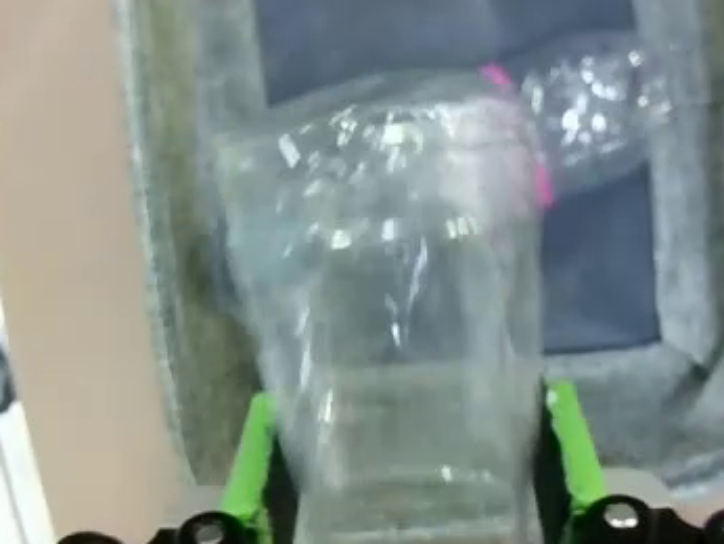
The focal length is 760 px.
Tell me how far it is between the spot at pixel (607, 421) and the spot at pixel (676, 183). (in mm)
105 mm.
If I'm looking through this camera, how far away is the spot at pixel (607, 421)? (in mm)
310 mm.
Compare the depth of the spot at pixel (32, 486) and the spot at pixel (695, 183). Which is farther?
The spot at pixel (32, 486).
